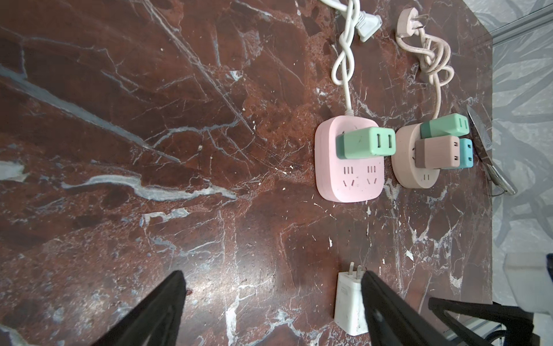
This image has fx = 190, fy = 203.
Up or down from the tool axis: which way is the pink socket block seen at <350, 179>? For pointing at the pink socket block seen at <350, 179>, the required vertical shift in the gripper's frame is down.
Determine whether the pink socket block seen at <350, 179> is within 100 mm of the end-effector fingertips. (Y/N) N.
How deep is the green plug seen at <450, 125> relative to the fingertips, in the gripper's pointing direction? In the gripper's forward direction, the gap from the tips to the green plug seen at <450, 125> measures 210 mm.
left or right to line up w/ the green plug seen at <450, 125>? To bring the tool in line with the green plug seen at <450, 125>, nudge it right.
